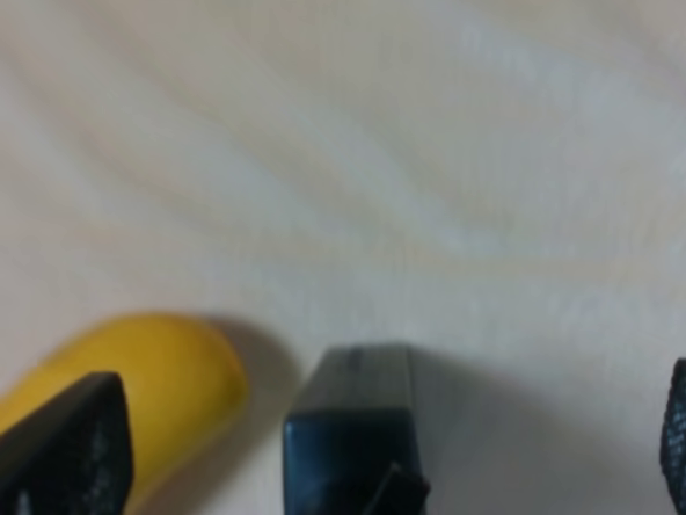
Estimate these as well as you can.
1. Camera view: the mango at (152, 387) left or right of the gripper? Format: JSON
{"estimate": "left"}
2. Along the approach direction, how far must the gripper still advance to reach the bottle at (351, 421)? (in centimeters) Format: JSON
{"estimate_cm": 3.3}
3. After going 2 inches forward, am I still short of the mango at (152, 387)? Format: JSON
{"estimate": true}
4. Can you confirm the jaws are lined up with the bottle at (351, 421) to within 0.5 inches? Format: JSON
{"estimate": false}
